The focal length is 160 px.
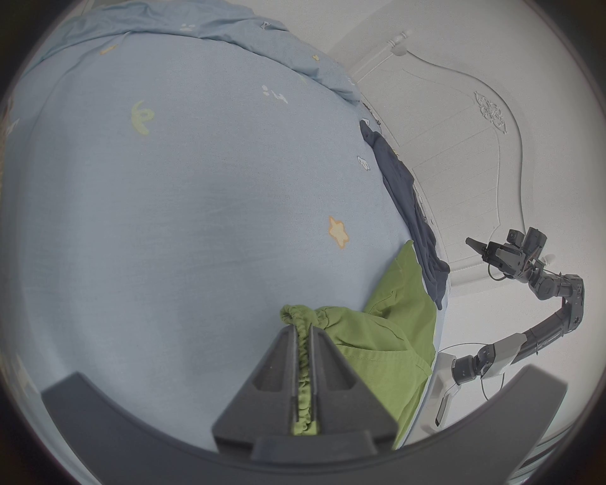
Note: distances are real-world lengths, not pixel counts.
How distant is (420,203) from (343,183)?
0.667 m

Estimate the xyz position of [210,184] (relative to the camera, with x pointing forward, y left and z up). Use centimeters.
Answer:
(10.9, 6.9, 4.4)

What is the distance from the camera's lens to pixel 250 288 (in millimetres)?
107

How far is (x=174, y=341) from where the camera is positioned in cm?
6.8

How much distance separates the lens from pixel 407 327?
0.203m

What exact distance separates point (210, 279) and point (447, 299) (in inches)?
33.61

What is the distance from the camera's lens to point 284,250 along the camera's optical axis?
13.3cm

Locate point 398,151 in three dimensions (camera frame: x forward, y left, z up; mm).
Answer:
(714, -497, 475)

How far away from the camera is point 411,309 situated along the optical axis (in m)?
0.219

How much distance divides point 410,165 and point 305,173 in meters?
0.792

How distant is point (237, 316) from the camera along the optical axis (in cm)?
9.5

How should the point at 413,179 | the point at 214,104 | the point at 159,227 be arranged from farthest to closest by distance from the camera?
the point at 413,179 > the point at 214,104 > the point at 159,227

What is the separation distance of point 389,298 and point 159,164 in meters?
0.254

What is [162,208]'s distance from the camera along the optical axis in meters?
0.083

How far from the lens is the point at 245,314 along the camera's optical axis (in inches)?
3.88

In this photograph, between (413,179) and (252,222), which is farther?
(413,179)

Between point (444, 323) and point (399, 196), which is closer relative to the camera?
point (399, 196)

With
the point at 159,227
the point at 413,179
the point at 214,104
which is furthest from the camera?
the point at 413,179

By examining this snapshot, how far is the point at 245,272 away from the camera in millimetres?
108

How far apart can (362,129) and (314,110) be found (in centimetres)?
24.1

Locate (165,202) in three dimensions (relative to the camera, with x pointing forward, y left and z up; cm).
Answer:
(8.6, 8.9, 2.6)

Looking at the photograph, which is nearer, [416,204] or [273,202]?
[273,202]

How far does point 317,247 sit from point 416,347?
0.243 metres
